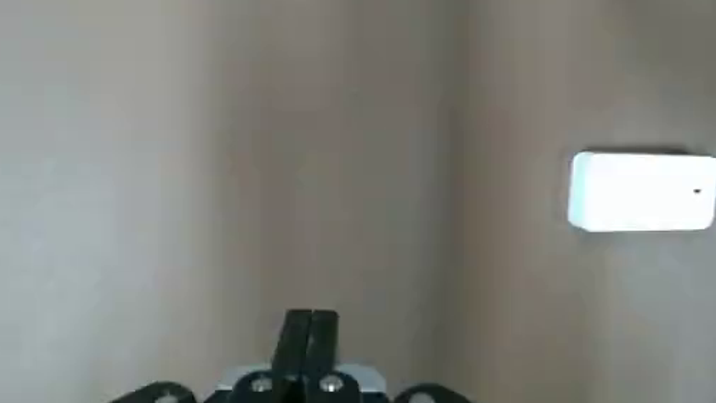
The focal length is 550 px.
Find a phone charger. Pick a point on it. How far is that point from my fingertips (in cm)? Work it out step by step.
Where the fingertips would meet: pixel (313, 339), depth ~ 15.6 cm
Phone charger: pixel (622, 191), depth ~ 61.8 cm
Ahead = object depth - fingertip depth = 61.8 - 15.6 = 46.2 cm
Right of the fingertips ~ 32.3 cm
Down from the fingertips ~ -1.6 cm
Straight-line distance = sqrt(ahead**2 + right**2 + down**2) = sqrt(46.2**2 + 32.3**2 + (-1.6)**2) = 56.4 cm
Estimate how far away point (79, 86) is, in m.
0.483
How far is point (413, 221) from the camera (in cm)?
58.3
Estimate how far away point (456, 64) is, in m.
0.578
